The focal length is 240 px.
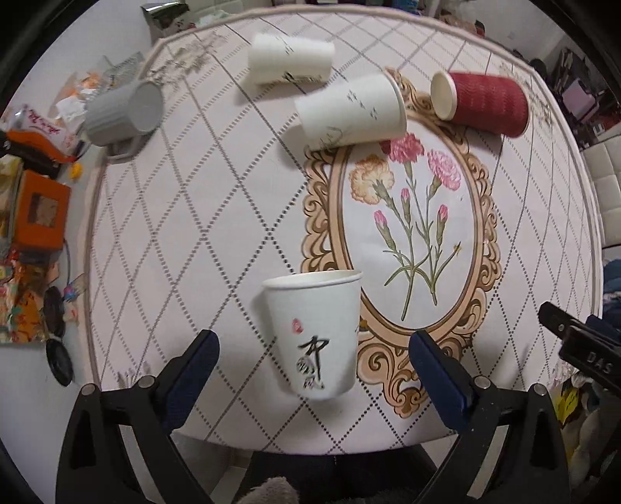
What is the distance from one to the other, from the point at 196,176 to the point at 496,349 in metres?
0.384

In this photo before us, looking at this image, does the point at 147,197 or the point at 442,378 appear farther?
the point at 147,197

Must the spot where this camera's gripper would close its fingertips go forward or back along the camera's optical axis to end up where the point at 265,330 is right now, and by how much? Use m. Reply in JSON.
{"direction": "forward", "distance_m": 0.078}

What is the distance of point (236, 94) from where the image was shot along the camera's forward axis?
0.760 feet

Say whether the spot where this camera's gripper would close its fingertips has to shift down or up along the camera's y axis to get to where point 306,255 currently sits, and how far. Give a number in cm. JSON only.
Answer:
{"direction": "up", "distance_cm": 4.2}

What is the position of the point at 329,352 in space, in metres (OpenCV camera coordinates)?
(0.011, 0.058, 0.148)

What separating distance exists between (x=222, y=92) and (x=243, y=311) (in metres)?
0.272

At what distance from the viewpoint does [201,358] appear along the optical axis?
0.298 ft

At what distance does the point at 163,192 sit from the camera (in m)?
0.225

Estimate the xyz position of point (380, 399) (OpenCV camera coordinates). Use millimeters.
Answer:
(67, 133, 199)

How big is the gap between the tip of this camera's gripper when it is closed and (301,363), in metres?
0.039

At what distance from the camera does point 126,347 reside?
0.698 ft

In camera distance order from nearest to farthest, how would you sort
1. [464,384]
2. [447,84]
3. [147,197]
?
1. [464,384]
2. [447,84]
3. [147,197]

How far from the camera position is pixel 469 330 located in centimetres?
20.0

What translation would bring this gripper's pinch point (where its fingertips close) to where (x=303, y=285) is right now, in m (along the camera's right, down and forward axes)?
(-0.005, -0.021, 0.011)

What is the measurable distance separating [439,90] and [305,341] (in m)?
0.291

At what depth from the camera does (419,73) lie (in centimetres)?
22.5

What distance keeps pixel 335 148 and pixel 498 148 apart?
0.224 meters

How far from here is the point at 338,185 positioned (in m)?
0.217

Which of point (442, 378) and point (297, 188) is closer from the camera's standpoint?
point (442, 378)

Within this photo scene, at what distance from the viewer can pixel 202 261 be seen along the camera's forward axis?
217mm

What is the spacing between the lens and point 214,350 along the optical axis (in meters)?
0.104

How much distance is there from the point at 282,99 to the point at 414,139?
15.6 cm

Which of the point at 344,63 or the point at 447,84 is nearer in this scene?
the point at 447,84

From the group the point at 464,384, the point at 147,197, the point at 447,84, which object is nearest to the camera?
the point at 464,384

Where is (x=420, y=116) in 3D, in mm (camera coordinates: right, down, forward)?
(127, -173, 220)

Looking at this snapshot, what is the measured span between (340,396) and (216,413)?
133 mm
